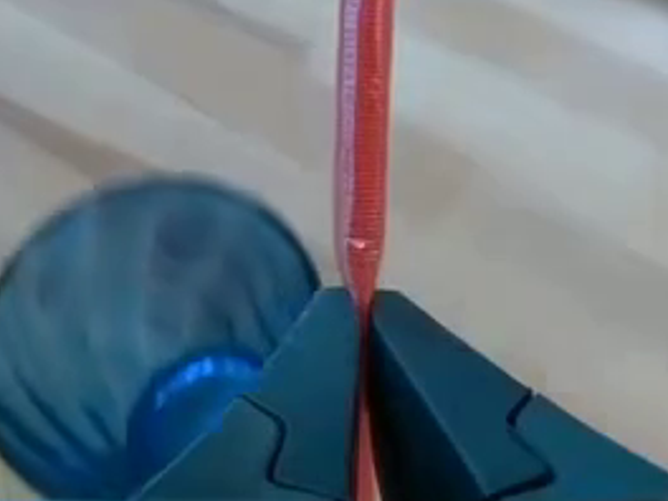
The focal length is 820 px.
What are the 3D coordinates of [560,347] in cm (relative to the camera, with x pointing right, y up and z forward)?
(8.5, -3.6, 31.9)

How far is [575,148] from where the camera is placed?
0.36 metres

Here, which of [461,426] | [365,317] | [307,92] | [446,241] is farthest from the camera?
[307,92]

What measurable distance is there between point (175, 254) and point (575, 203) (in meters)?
0.19

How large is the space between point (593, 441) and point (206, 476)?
0.105ft

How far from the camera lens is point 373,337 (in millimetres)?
94

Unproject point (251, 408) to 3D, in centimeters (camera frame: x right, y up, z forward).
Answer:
(-0.7, -1.4, 7.3)

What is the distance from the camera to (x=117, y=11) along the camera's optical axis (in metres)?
0.40

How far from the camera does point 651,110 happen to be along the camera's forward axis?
0.36 meters

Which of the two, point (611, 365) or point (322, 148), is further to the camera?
point (322, 148)

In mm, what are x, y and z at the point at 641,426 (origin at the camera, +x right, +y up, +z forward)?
(110, -62, 305)

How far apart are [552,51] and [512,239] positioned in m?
0.10

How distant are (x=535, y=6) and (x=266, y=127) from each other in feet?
0.47

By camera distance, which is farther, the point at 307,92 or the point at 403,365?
the point at 307,92

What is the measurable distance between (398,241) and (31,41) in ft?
0.69

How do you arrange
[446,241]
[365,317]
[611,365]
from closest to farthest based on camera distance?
1. [365,317]
2. [611,365]
3. [446,241]

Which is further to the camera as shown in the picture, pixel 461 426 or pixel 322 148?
pixel 322 148

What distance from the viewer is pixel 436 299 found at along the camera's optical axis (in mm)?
329

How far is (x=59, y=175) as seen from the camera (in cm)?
36.1

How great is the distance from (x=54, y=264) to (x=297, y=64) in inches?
7.80

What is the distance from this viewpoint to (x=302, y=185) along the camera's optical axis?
0.35 metres

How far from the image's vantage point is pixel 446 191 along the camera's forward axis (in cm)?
35.0

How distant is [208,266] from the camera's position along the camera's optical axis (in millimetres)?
217
